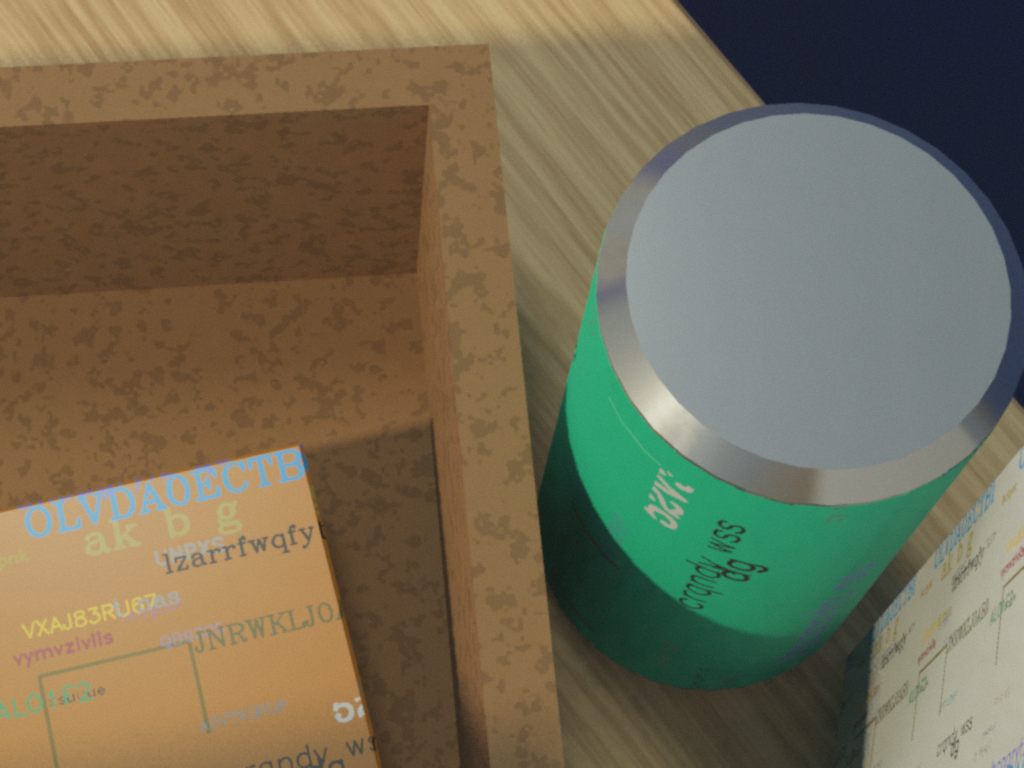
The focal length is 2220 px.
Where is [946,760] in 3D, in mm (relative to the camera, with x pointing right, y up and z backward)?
(65, -56, -333)

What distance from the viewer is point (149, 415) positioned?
442 mm

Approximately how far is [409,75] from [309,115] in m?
0.019

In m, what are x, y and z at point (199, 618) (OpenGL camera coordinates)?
(-0.056, -0.042, -0.397)

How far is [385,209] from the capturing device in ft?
1.406

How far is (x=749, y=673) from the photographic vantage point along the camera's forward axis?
418 mm

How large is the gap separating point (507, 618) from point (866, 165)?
92mm

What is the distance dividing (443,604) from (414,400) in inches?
1.68

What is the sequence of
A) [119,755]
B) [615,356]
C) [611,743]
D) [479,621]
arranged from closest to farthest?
[615,356] → [479,621] → [119,755] → [611,743]

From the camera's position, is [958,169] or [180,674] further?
[180,674]

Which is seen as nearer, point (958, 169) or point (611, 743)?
point (958, 169)

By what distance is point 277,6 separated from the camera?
48.2cm

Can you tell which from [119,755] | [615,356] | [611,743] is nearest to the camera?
[615,356]

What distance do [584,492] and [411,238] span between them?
8.7 cm

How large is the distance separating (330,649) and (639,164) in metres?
0.136

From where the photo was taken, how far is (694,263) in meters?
0.331

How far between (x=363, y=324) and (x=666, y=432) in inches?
5.51

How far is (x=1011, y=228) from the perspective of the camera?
106.3cm

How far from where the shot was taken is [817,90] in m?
1.151

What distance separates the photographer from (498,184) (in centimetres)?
38.6

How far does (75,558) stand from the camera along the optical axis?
39.9 centimetres

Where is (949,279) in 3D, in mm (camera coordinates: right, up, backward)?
(66, 16, -333)
